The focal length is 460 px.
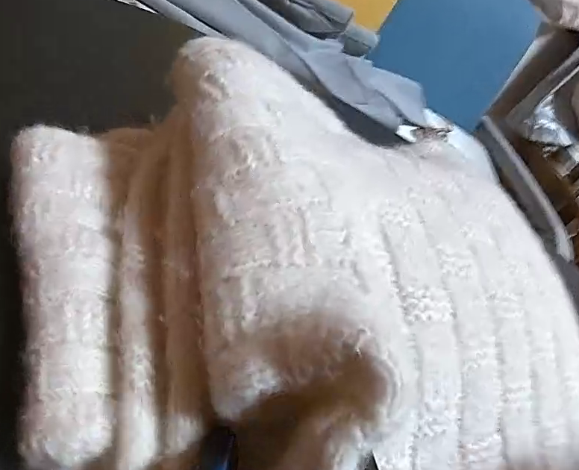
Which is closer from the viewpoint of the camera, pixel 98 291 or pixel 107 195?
pixel 98 291

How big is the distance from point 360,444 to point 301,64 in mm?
716

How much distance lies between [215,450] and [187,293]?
4.6cm

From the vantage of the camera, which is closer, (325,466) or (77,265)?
(325,466)

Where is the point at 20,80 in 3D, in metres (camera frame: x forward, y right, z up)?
(0.226, -0.155, 0.098)

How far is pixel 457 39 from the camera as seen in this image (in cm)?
99.5

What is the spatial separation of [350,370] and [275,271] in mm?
32

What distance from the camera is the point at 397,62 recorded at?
39.43 inches

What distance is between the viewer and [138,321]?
0.124 metres

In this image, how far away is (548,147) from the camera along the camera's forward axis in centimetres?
136.8

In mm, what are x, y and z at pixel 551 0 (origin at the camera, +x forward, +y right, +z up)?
(1018, 723, 699)

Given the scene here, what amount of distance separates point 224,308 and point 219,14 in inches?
27.45

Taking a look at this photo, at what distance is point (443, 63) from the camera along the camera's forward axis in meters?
1.020

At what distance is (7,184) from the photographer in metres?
0.172

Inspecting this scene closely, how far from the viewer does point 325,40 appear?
86.3 cm

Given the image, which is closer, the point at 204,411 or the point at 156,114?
the point at 204,411

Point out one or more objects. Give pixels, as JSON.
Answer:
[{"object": "cream sweater", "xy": [357, 274]}]

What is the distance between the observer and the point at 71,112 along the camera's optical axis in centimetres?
23.0
